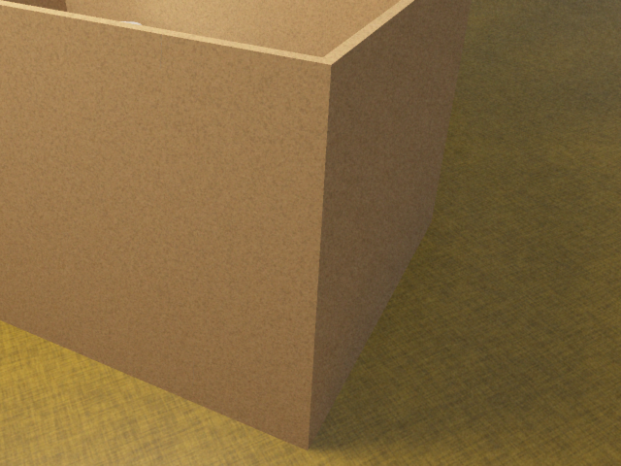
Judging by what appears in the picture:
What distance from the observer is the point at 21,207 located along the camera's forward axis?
1.116 feet

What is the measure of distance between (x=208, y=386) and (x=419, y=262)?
212 mm

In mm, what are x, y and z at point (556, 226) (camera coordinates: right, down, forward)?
(214, -6, 544)

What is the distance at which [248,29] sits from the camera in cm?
51.2

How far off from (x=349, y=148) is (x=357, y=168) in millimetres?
21

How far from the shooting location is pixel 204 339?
33.1 centimetres

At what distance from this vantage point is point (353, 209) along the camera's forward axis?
0.30 m

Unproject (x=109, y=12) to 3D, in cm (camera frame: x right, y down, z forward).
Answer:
(-18.6, -20.4, 56.2)

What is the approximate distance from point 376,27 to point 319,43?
244mm

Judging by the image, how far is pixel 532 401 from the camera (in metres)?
0.38

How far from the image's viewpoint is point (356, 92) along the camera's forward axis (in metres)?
0.25

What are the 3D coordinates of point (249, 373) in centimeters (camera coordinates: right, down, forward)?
(-3.3, 7.5, 33.0)

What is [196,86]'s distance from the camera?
0.814 ft

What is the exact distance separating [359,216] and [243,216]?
2.62 inches

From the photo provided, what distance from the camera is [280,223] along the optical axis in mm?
267

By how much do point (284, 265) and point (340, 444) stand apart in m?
0.13

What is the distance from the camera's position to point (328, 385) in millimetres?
347
